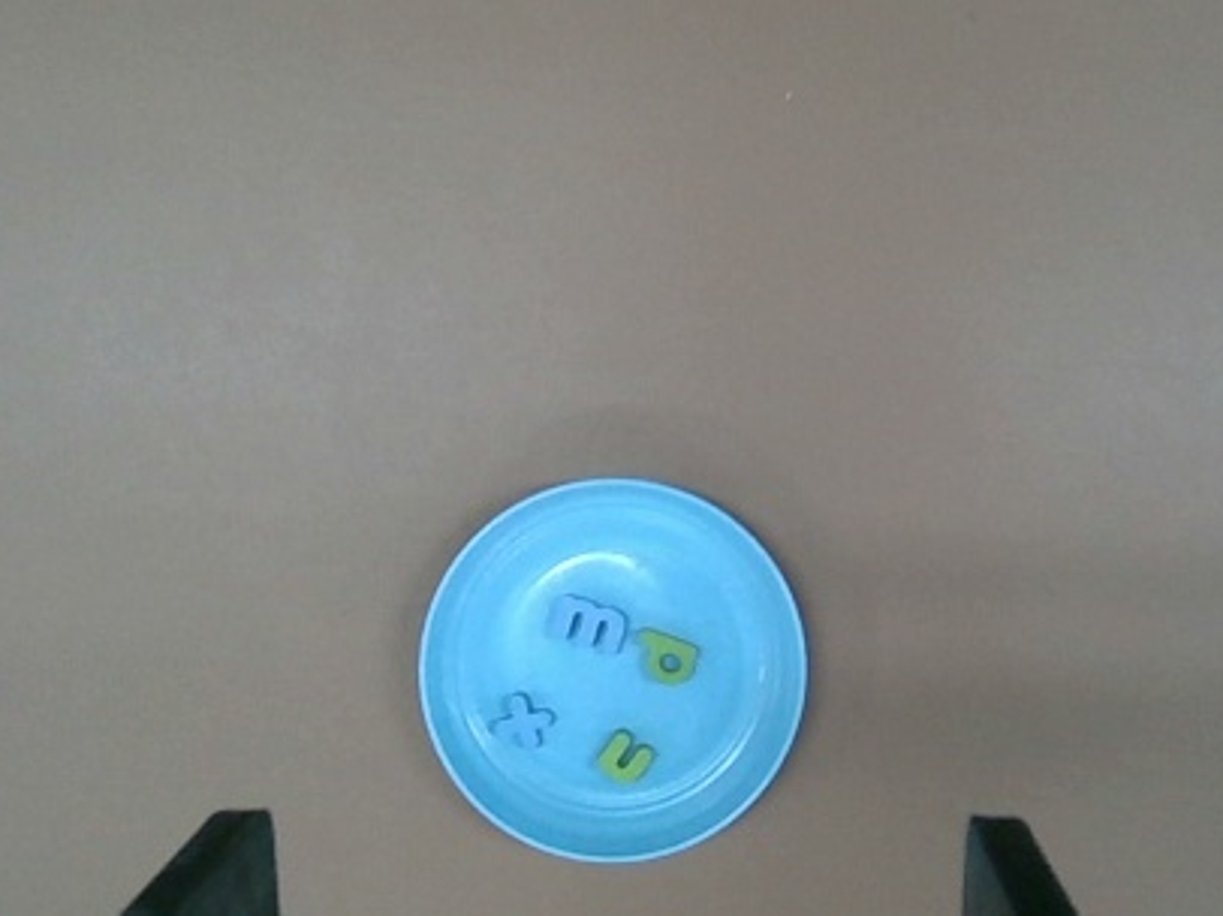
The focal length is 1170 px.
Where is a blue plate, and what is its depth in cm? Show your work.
Position in the image: (613, 525)
Opposite edges: (420, 671), (808, 671)
Span in pixels = 808 - 420 = 388 px
Actual span: about 20.2 cm
Distance from the camera = focal length * actual span / span in pixels = 1170 * 20.2 / 388 = 60.9 cm
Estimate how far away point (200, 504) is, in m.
0.620
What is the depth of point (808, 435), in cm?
63.5
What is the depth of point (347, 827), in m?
0.623
